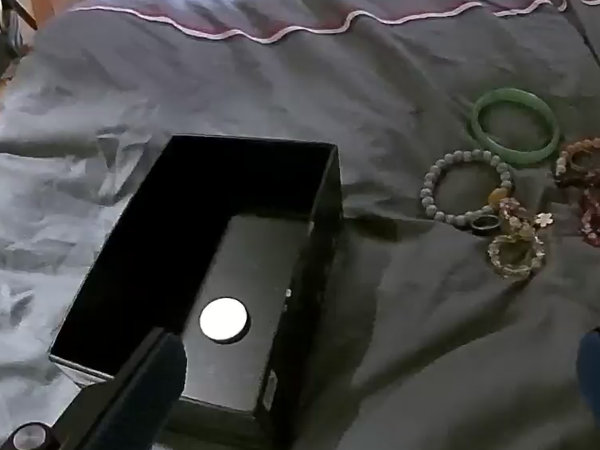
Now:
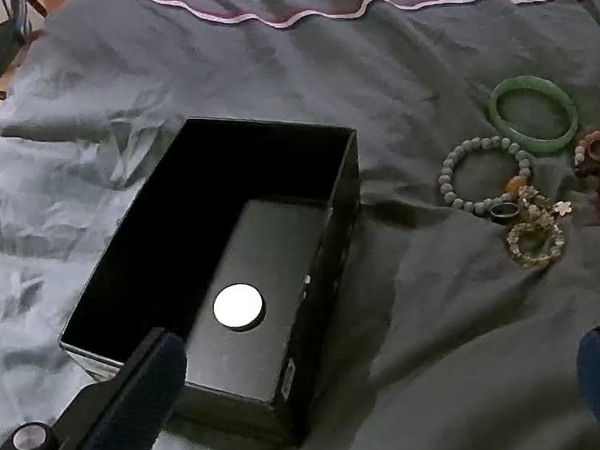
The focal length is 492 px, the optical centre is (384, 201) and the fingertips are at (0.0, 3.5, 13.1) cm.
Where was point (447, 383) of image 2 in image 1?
[428, 393]
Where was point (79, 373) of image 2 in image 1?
[69, 384]
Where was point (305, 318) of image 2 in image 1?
[286, 330]
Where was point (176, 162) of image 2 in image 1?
[162, 178]
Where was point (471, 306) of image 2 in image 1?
[452, 316]
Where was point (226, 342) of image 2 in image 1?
[211, 354]
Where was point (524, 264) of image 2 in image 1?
[505, 275]
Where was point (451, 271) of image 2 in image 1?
[433, 283]
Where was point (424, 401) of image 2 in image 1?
[406, 411]
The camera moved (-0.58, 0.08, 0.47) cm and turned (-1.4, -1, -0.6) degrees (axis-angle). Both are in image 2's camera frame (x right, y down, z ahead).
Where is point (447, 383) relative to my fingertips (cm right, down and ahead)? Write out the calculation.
Same point in image 1: (428, 393)
Lens distortion: small
Without the rotation = (428, 393) rotated by (1.4, 1, 0.6) degrees = (434, 380)
Parallax in x = 434 - 447 = -13 px
Pixels from centre = 434 - 384 = 50 px
Depth = (focal length * move right - pixels from centre * move ahead) / parallax = (492 * (-0.58) - 50 * 0.47) / (-13) = (-285.36 - 23.5) / (-13) = -308.86 / (-13) = 23.8 cm
Right of the camera ≈ 3.2 cm
Down from the camera ≈ 9.2 cm
From the fingertips = (right, down, depth) - fingertips = (3.2, 9.2, 23.8) - (0.0, 3.5, 13.1) = (3.2, 5.7, 10.7) cm
Would the fingertips close on that exact spot? no
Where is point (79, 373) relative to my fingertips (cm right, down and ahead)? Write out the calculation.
Same point in image 1: (69, 384)
Lens distortion: too large to triangulate
Estimated depth ≈ 23.6 cm
Right of the camera ≈ -17.9 cm
Down from the camera ≈ 10.1 cm
From the fingertips = (right, down, depth) - fingertips = (-17.9, 10.1, 23.6) - (0.0, 3.5, 13.1) = (-17.9, 6.6, 10.5) cm
Would the fingertips close on that exact spot? no
